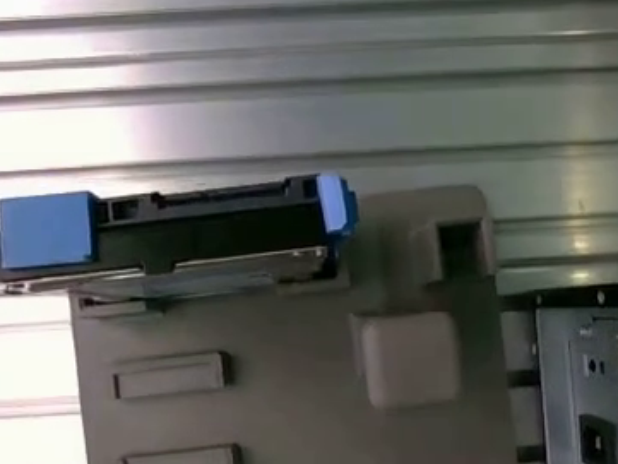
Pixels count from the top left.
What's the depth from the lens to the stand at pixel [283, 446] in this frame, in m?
It's 0.334 meters away.
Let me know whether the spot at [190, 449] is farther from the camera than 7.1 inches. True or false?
true
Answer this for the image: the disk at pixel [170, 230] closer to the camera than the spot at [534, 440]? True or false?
true
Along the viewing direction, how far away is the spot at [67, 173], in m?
Estimated at 0.357 meters.
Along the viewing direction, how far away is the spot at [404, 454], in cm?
About 33.5 centimeters.
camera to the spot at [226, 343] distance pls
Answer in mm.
It's about 339 millimeters away.
